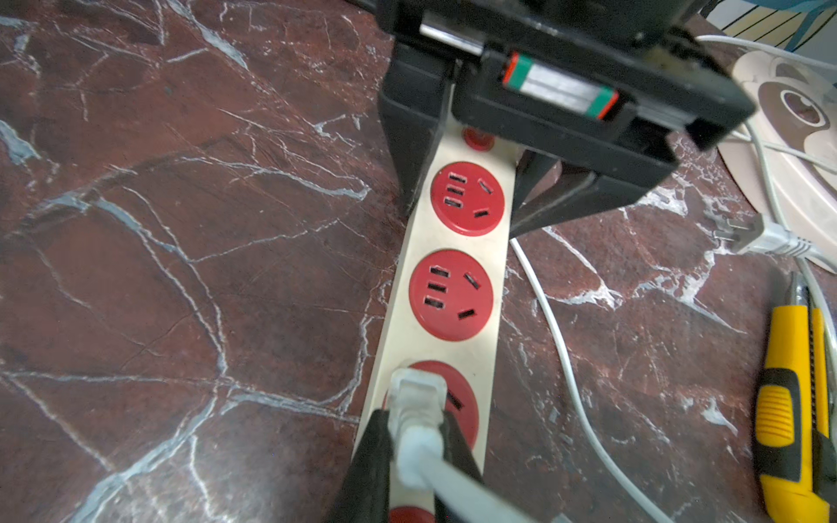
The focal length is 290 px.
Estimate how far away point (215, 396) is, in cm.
12.1
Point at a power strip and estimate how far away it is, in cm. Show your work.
Pixel: (451, 213)
Edge pixels: (394, 280), (501, 300)
Size in pixels = √((501 − 394)² + (300 − 280)²) = 109 px
True size ≈ 4.6 cm
Distance = focal length × true size ÷ size in pixels = 290 × 4.6 ÷ 109 = 12.2 cm
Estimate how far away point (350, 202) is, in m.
0.161
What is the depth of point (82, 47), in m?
0.150
